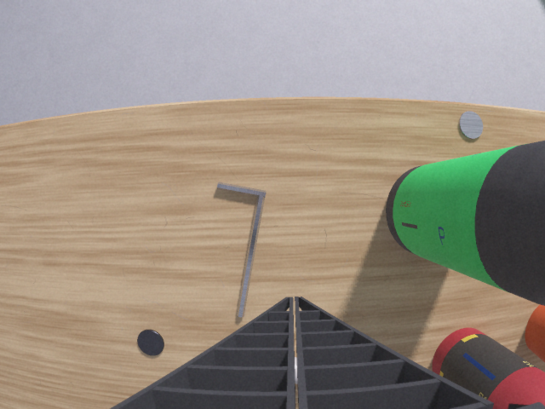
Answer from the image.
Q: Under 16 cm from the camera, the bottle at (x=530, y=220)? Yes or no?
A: yes
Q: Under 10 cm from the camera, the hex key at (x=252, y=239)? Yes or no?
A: no
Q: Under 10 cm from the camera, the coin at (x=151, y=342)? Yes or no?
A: no
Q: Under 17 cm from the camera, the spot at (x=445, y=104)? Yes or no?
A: no
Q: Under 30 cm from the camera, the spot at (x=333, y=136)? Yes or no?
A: yes
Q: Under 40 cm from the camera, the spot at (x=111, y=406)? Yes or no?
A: yes
